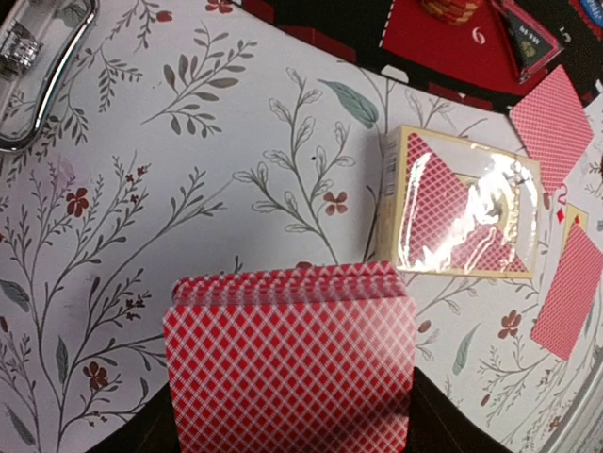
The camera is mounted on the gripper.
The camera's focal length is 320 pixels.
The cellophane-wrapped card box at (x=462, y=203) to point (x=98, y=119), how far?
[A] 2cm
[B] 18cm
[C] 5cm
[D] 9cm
B

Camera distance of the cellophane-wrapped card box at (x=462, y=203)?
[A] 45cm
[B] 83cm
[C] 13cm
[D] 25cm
C

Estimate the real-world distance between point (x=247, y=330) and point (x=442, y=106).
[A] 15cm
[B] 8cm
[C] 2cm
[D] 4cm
A

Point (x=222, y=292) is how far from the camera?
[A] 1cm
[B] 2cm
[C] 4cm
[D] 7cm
D

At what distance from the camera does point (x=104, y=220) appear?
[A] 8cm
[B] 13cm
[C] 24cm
B

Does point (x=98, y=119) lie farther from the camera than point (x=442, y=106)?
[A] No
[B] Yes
A

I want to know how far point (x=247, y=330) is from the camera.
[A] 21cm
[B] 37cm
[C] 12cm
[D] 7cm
D

